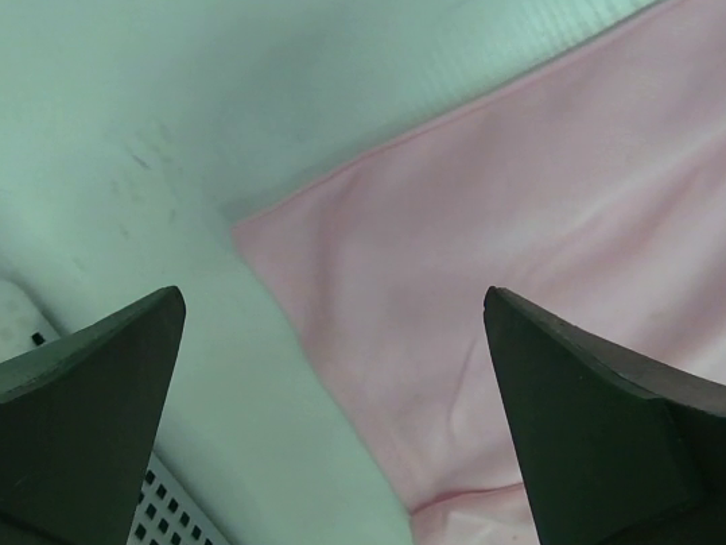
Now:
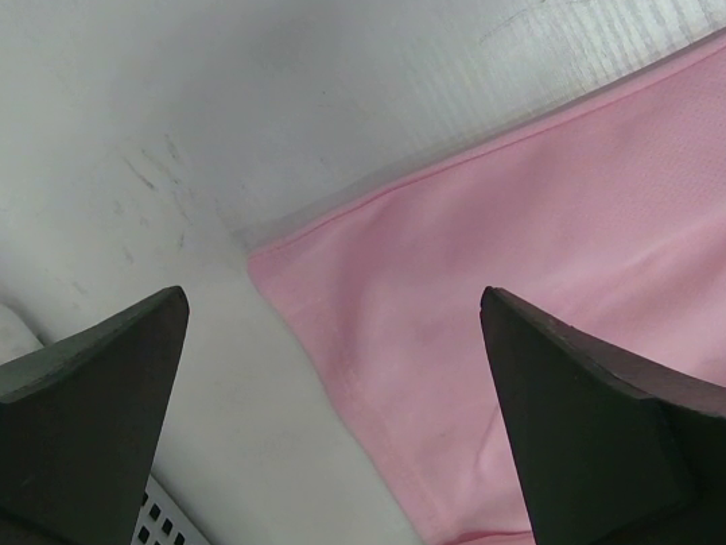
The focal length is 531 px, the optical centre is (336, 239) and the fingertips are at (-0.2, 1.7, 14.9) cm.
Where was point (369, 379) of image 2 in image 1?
[346, 343]
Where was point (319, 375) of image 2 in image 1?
[300, 340]
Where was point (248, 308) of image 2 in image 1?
[233, 277]
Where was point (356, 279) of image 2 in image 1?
[331, 245]
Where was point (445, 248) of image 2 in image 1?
[409, 214]
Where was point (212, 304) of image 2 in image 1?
[200, 273]
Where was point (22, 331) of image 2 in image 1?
[26, 304]
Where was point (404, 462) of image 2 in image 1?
[381, 424]
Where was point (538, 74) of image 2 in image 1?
[494, 49]
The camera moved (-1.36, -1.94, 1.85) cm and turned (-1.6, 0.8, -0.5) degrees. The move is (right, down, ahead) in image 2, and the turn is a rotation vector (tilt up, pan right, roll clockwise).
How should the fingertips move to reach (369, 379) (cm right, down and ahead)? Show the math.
Same point in image 1: (346, 343)
Lens distortion: small
Without the rotation = (346, 343) rotated by (1.6, -0.8, 0.5) degrees = (338, 328)
Parallax in y = 328 - 379 = -51 px
Pixels from centre = 328 - 239 = 89 px
Depth = (focal length · move down - pixels from centre · move ahead) / parallax = (531 · (-1.94) - 89 · 1.85) / (-51) = (-1030.14 - 164.65) / (-51) = -1194.79 / (-51) = 23.4 cm
Right of the camera = (x - centre x) · depth / focal length = (369 - 336) · 23.4 / 531 = 1.5 cm
Down from the camera = (y - centre y) · depth / focal length = (379 - 239) · 23.4 / 531 = 6.2 cm
From the fingertips = (right, down, depth) - fingertips = (1.5, 6.2, 23.4) - (-0.2, 1.7, 14.9) = (1.7, 4.5, 8.5) cm
Would the fingertips close on that exact spot? no
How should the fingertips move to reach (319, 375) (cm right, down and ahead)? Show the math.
Same point in image 1: (300, 340)
Lens distortion: small
Without the rotation = (300, 340) rotated by (1.6, -0.8, 0.5) degrees = (292, 324)
Parallax in y = 324 - 375 = -51 px
Pixels from centre = 324 - 239 = 85 px
Depth = (focal length · move down - pixels from centre · move ahead) / parallax = (531 · (-1.94) - 85 · 1.85) / (-51) = (-1030.14 - 157.25) / (-51) = -1187.39 / (-51) = 23.3 cm
Right of the camera = (x - centre x) · depth / focal length = (319 - 336) · 23.3 / 531 = -0.7 cm
Down from the camera = (y - centre y) · depth / focal length = (375 - 239) · 23.3 / 531 = 6.0 cm
From the fingertips = (right, down, depth) - fingertips = (-0.7, 6.0, 23.3) - (-0.2, 1.7, 14.9) = (-0.5, 4.3, 8.4) cm
Would the fingertips close on that exact spot? no
